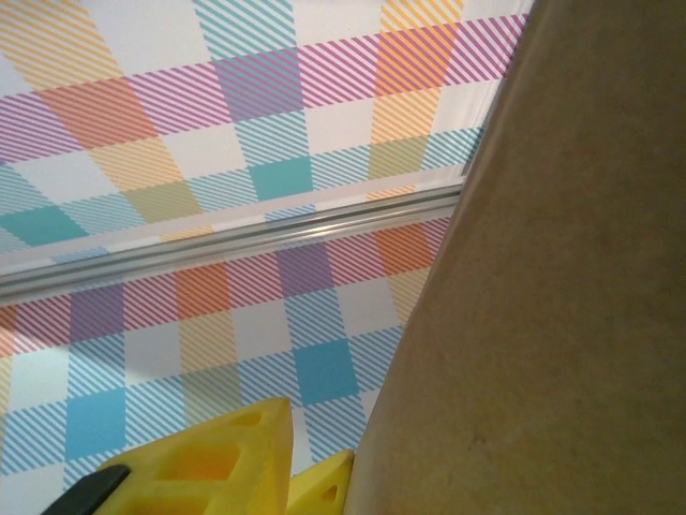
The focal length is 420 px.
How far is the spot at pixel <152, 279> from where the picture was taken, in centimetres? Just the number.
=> 71.3
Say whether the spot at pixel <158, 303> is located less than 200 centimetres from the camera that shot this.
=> yes
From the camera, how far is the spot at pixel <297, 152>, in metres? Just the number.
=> 0.580
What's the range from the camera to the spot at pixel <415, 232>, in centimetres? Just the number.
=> 74.4
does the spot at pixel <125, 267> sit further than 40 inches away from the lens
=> no
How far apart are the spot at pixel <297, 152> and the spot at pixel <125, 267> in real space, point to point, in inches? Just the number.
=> 14.2
